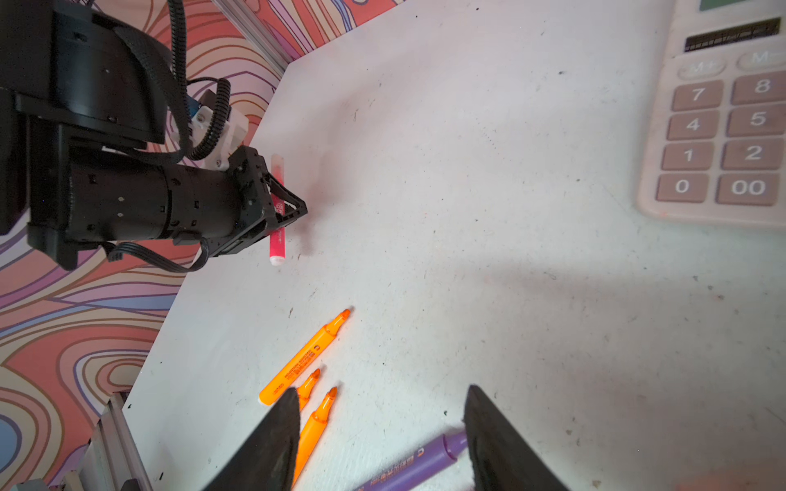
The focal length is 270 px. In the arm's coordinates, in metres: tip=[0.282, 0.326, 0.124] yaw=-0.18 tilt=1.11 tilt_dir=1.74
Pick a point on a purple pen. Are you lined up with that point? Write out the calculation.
Purple pen: pixel (418, 463)
Going straight down, the gripper lands at: (472, 408)
Gap right in the image ≈ -0.034 m
Gap up in the image ≈ -0.026 m
Image right, in the arm's axes = (cos(yaw), sin(yaw)) = (cos(-0.18), sin(-0.18)) = (0.984, -0.179)
Image up, in the arm's axes = (-sin(yaw), cos(yaw)) = (0.179, 0.984)
Move = gap right · image right + gap up · image up = -0.034 · (0.984, -0.179) + (-0.026) · (0.179, 0.984) = (-0.038, -0.019) m
New position = tip + move = (0.282, 0.326) + (-0.038, -0.019) = (0.244, 0.307) m
Length of the move = √((-0.038)² + (-0.019)²) = 0.042 m
Lined up (within 0.02 m)? 0.042 ≥ 0.02, so no
